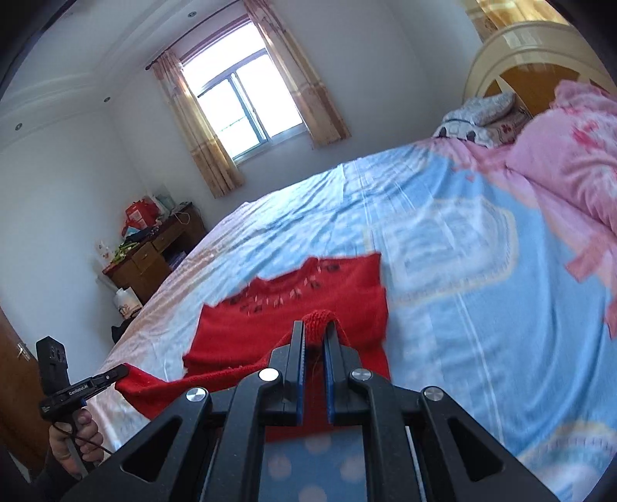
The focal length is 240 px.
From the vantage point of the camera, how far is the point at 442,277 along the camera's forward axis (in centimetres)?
32.3

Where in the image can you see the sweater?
(285,324)

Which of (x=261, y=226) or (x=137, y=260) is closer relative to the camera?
(x=261, y=226)

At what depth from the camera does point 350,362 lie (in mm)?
89

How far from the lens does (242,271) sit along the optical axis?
2.141ft

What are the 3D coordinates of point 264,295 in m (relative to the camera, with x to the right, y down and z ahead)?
(-0.098, 0.064, 0.501)

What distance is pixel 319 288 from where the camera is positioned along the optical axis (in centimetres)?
42.8

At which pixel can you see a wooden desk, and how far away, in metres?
(154, 251), 1.829 metres

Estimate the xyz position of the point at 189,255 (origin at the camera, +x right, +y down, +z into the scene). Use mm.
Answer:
(-654, -56, 1166)

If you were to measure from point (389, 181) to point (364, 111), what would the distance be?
1447mm

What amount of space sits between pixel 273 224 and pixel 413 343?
72.4 cm

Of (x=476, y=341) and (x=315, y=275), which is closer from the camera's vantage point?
(x=476, y=341)

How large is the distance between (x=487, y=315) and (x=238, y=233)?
0.957 metres

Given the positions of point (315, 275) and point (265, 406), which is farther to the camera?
point (315, 275)

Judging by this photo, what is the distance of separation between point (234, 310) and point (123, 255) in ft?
5.665

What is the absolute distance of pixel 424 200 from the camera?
0.541 m

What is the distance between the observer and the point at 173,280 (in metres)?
0.862

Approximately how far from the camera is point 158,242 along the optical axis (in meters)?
1.895

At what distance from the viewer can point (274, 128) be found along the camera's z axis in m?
2.017
